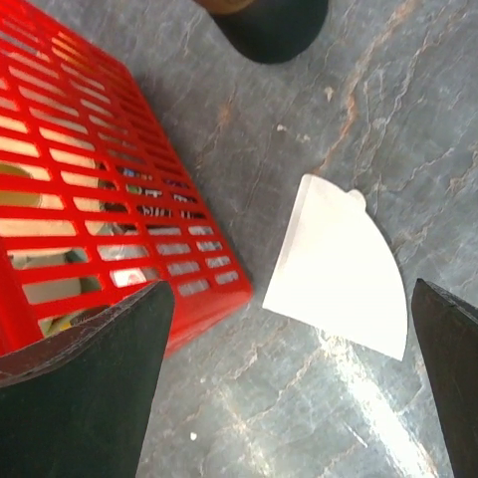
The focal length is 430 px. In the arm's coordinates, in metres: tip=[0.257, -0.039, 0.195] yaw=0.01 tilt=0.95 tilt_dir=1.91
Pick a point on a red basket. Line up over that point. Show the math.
Red basket: at (9, 99)
Spot straight below the gripper: (394, 262)
Offset right in the picture: about -0.166 m
Offset up in the picture: about 0.092 m
Picture right, in the arm's axes = (cos(yaw), sin(yaw)) = (cos(0.01), sin(0.01)) = (1.000, 0.010)
Picture up, in the arm's axes = (-sin(yaw), cos(yaw)) = (-0.010, 1.000)
Move = offset right * picture right + offset up * picture up = -0.166 * (1.000, 0.010) + 0.092 * (-0.010, 1.000) = (-0.167, 0.090) m
Target = tip + move = (0.257, -0.039) + (-0.167, 0.090) = (0.090, 0.051) m
Length of the move = sqrt((-0.167)^2 + 0.090^2) = 0.190 m
Lined up before moving (within 0.02 m)? 0.190 >= 0.02, so no
